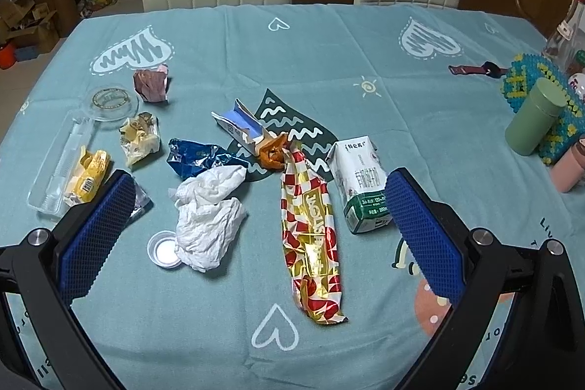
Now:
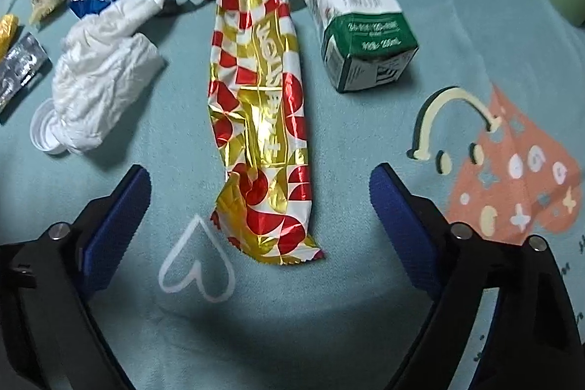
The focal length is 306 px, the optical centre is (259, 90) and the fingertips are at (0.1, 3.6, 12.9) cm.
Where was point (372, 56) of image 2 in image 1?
[374, 216]
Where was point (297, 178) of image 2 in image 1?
[333, 281]
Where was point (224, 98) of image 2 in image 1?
[291, 240]
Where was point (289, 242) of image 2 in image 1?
[330, 313]
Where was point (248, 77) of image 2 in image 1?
[302, 227]
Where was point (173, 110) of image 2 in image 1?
[256, 245]
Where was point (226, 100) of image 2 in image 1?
[292, 241]
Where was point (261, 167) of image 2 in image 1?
[312, 276]
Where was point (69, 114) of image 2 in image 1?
[196, 247]
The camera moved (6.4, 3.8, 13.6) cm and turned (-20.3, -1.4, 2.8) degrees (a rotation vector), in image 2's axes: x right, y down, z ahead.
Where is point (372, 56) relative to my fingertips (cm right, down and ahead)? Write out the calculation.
Match in image 1: (374, 216)
Lens distortion: too large to triangulate
Depth by eye ≈ 15.3 cm
Right of the camera ≈ 6.0 cm
Down from the camera ≈ -1.8 cm
From the fingertips = (right, down, depth) - fingertips = (6.0, -1.8, 15.3) - (0.1, 3.6, 12.9) = (5.9, -5.4, 2.4) cm
Between the fingers? no
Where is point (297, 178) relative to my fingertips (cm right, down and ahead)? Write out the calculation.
Match in image 1: (333, 281)
Lens distortion: too large to triangulate
Depth by eye ≈ 14.8 cm
Right of the camera ≈ 1.9 cm
Down from the camera ≈ 4.4 cm
From the fingertips = (right, down, depth) - fingertips = (1.9, 4.4, 14.8) - (0.1, 3.6, 12.9) = (1.8, 0.8, 1.9) cm
Between the fingers? no
